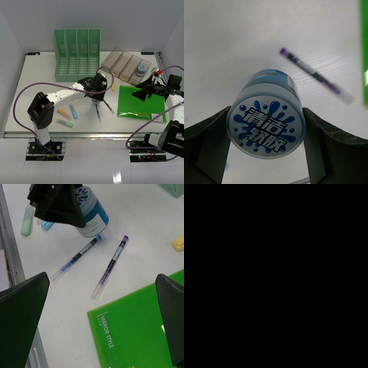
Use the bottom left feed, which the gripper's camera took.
- sensor-to-slim purple pen at pixel (112, 261) distance: 383 millimetres
- forward reach from the gripper tips to the blue pen at pixel (77, 256): 185 millimetres
- sideways alignment to the slim purple pen at pixel (112, 261): right: 9 millimetres
- required lateral move for the blue pen at pixel (77, 256): left
